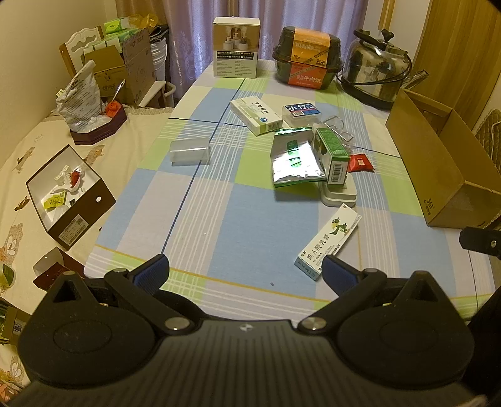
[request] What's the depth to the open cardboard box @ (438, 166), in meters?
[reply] 0.325
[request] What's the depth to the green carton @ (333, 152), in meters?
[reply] 0.326
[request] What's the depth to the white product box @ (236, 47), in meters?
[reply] 0.570
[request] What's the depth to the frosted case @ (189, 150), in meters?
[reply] 0.410
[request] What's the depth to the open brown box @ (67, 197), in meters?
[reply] 0.690
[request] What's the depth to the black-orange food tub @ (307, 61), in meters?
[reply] 0.549
